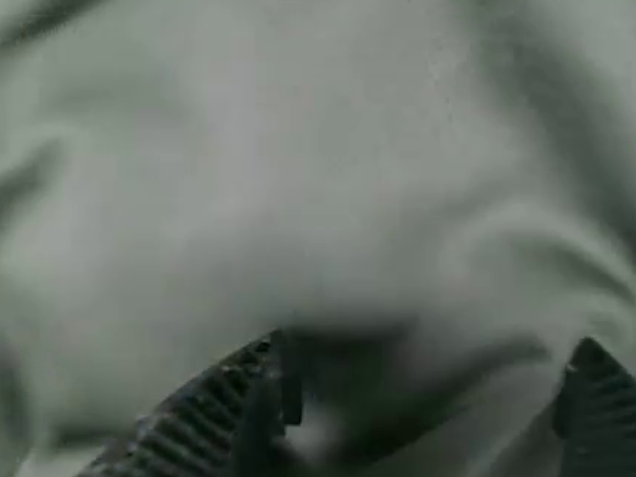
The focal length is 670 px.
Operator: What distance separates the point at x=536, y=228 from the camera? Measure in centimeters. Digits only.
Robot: 12
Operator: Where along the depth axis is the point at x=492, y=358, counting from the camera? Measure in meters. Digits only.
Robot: 0.13
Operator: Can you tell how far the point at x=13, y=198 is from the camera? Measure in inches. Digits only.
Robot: 5
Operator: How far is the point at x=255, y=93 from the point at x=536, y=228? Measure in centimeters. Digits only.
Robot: 6
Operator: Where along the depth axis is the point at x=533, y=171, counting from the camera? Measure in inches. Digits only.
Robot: 5
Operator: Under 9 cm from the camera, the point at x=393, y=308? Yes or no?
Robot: No.
